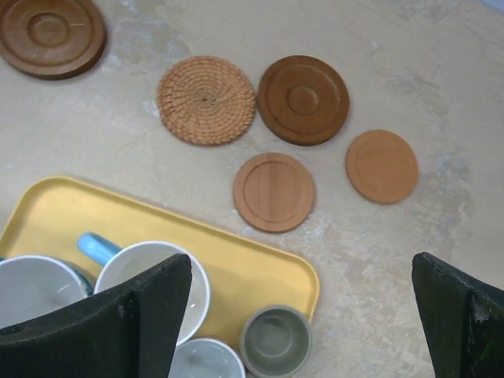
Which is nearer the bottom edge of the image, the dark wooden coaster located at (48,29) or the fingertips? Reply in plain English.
The fingertips are closer to the bottom edge than the dark wooden coaster located at (48,29).

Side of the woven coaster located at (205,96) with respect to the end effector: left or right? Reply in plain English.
Easy: left.

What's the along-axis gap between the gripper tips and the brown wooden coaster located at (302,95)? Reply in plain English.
Around 308 millimetres to go.

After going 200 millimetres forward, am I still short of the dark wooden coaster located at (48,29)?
yes

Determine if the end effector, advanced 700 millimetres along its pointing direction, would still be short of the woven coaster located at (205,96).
no

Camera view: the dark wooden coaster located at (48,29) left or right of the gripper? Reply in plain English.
I'm going with left.

